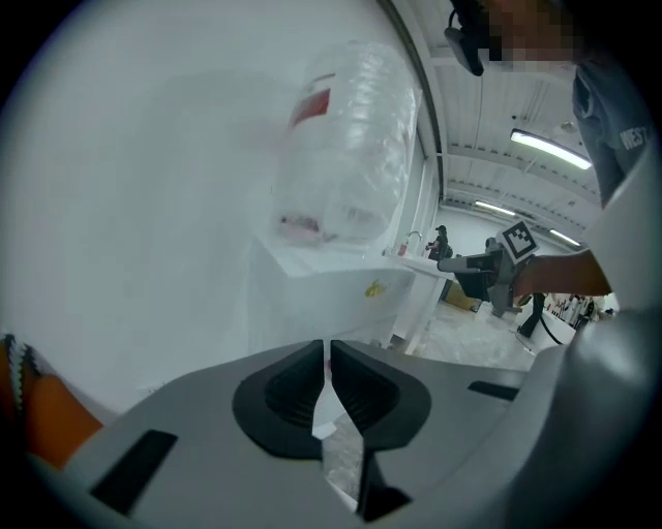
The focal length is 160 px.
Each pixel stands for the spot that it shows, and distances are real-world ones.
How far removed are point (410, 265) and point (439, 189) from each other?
367.2 centimetres

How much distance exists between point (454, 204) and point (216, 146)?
17.391 ft

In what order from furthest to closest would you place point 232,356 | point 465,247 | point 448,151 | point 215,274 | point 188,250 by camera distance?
1. point 465,247
2. point 448,151
3. point 232,356
4. point 215,274
5. point 188,250

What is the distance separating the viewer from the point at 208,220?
28.1 cm

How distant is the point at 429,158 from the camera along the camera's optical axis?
2.053 m

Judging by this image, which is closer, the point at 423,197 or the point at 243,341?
the point at 243,341

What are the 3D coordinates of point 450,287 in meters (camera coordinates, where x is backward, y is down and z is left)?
(-2.379, 0.420, -2.150)

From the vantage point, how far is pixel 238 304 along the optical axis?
1.308 feet

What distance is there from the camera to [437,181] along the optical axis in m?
2.762

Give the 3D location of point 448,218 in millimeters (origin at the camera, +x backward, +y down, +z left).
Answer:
(-3831, -1345, -3446)

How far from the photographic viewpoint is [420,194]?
2.249m

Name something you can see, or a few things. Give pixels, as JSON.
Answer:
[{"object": "ceiling", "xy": [498, 104]}]

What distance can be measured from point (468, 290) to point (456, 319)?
2417 mm

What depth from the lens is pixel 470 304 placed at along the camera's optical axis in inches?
87.16

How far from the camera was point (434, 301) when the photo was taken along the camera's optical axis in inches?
37.38

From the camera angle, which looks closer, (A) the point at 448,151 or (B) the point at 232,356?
(B) the point at 232,356

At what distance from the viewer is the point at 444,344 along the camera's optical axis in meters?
1.321

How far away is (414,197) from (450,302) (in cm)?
198.6
